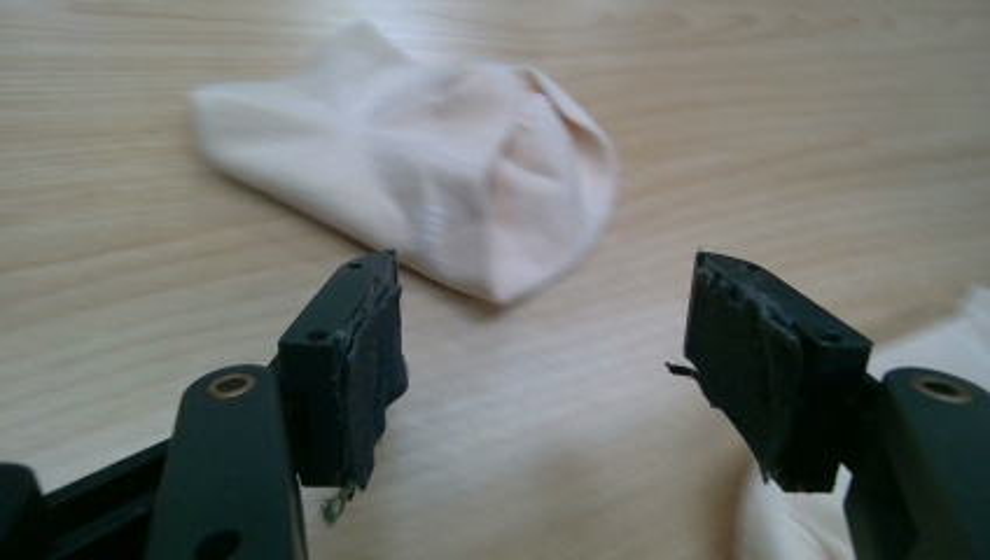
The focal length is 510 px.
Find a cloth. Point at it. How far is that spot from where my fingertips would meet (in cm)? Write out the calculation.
Where the fingertips would meet: at (540, 289), depth ≈ 11.2 cm
Cloth: at (449, 159), depth ≈ 14.1 cm
Forward = object depth - fingertip depth = 14.1 - 11.2 = 2.9 cm
Right of the fingertips ≈ -2.3 cm
Down from the fingertips ≈ -3.5 cm
Total distance = √(forward² + right² + down²) = √(2.9² + (-2.3)² + (-3.5)²) = 5.1 cm
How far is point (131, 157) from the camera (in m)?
0.142
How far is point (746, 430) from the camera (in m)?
0.081
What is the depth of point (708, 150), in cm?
20.2
